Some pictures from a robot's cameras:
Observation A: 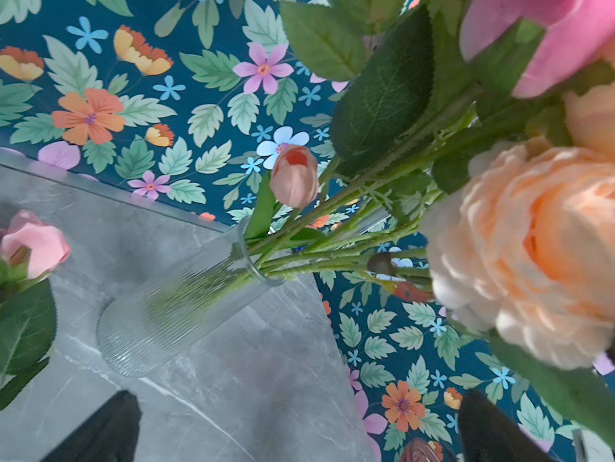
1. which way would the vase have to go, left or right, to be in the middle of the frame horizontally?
Right.
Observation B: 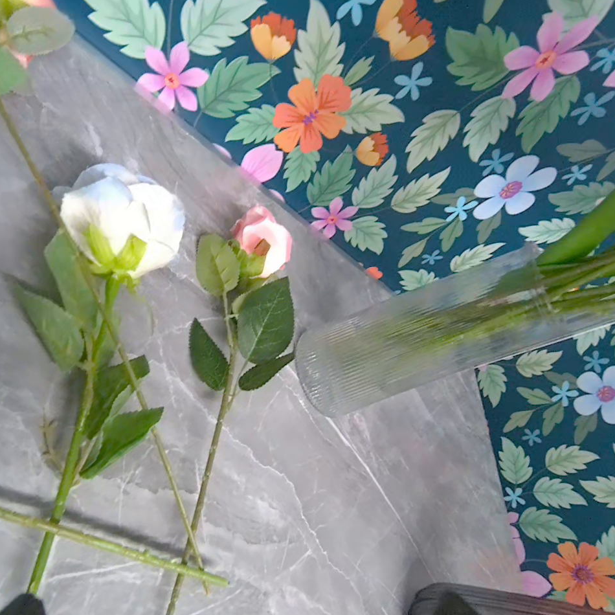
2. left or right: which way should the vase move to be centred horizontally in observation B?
Left.
